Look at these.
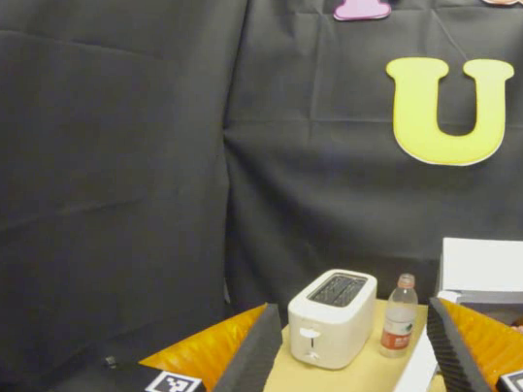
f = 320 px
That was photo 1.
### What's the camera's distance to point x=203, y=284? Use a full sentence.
The depth of point x=203, y=284 is 910 mm.

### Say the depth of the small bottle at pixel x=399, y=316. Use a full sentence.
The camera sees the small bottle at pixel x=399, y=316 at a depth of 535 mm.

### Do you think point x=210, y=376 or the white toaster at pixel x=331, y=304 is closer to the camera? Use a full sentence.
Between point x=210, y=376 and the white toaster at pixel x=331, y=304, the one that comes first in depth is point x=210, y=376.

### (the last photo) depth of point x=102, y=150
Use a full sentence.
The distance between the lens and point x=102, y=150 is 631 mm.

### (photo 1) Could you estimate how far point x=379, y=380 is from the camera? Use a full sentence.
The range from the camera to point x=379, y=380 is 498 mm.

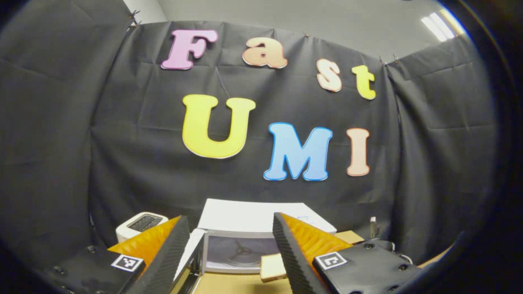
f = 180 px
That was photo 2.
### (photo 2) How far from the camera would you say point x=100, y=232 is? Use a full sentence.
In camera coordinates, point x=100, y=232 has a depth of 593 mm.

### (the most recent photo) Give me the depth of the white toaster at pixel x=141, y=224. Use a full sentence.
The depth at the white toaster at pixel x=141, y=224 is 474 mm.

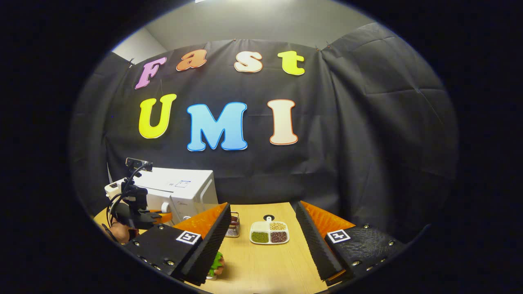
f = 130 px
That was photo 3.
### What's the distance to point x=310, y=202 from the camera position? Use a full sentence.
Point x=310, y=202 lies at roughly 738 mm from the camera.

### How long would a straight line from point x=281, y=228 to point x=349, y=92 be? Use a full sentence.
The actual distance between point x=281, y=228 and point x=349, y=92 is close to 907 mm.

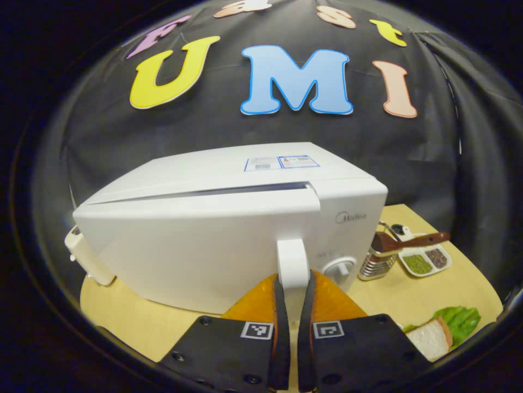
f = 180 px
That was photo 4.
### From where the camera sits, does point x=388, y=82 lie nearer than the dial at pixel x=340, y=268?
no

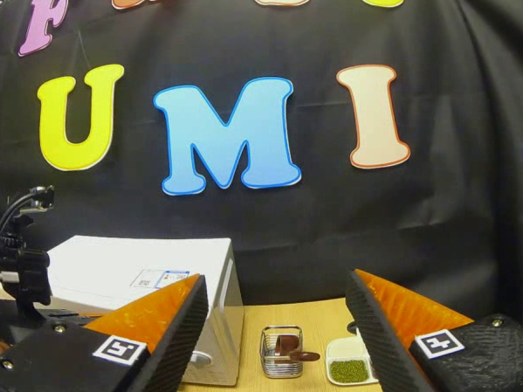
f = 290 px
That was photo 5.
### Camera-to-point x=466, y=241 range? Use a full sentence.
The camera is separated from point x=466, y=241 by 647 mm.

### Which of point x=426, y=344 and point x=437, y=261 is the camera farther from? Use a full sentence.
Ranking point x=426, y=344 and point x=437, y=261 by depth, the farther comes out as point x=437, y=261.

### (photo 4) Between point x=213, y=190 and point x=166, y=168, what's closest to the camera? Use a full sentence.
Looking at point x=213, y=190 and point x=166, y=168, what sits nearer the lens is point x=213, y=190.

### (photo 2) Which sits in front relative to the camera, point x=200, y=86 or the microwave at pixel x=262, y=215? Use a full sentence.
Looking at point x=200, y=86 and the microwave at pixel x=262, y=215, what sits nearer the lens is the microwave at pixel x=262, y=215.

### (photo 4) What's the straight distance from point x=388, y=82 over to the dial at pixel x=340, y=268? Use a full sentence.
The actual distance between point x=388, y=82 and the dial at pixel x=340, y=268 is close to 687 mm.

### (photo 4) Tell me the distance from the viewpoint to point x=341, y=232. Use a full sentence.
Along the camera's viewing axis, point x=341, y=232 is 152 mm out.

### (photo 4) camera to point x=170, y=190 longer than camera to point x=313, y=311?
yes

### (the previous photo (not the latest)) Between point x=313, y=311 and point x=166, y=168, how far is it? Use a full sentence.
From point x=166, y=168 to point x=313, y=311 it is 280 mm.

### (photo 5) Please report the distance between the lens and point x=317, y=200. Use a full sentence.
From the lens, point x=317, y=200 is about 696 mm away.

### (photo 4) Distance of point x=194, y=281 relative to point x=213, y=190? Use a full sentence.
Point x=194, y=281 lies at a distance from point x=213, y=190 of about 130 mm.

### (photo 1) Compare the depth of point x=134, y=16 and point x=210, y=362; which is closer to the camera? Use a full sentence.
Comparing how far point x=134, y=16 and point x=210, y=362 are from the camera, the nearer is point x=210, y=362.

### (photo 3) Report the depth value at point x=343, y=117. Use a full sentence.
The range from the camera to point x=343, y=117 is 640 mm.

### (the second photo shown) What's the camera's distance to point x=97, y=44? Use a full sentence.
Point x=97, y=44 sits 448 mm from the camera.

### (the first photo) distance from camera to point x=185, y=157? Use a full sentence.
The distance from the camera to point x=185, y=157 comes out to 822 mm.

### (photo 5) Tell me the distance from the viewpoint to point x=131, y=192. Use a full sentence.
Looking through the camera, point x=131, y=192 is about 683 mm away.

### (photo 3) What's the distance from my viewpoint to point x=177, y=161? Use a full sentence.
The camera is separated from point x=177, y=161 by 662 mm.

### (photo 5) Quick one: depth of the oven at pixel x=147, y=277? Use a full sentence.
The oven at pixel x=147, y=277 appears at a camera distance of 435 mm.

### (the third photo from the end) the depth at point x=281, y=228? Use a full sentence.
Point x=281, y=228 appears at a camera distance of 466 mm.

